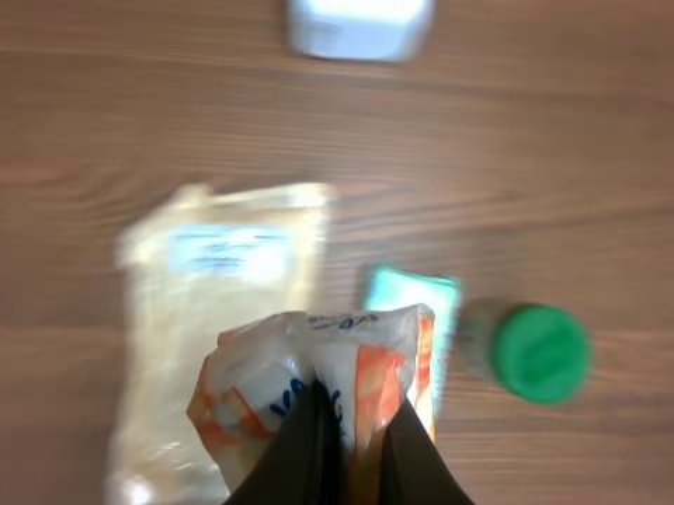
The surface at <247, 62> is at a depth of 14.6 inches.
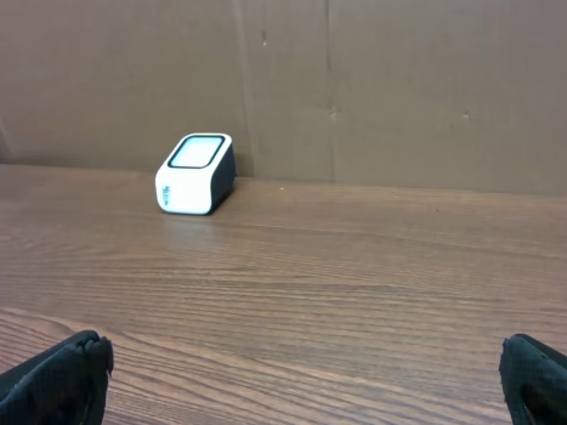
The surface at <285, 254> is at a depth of 18.5 inches.
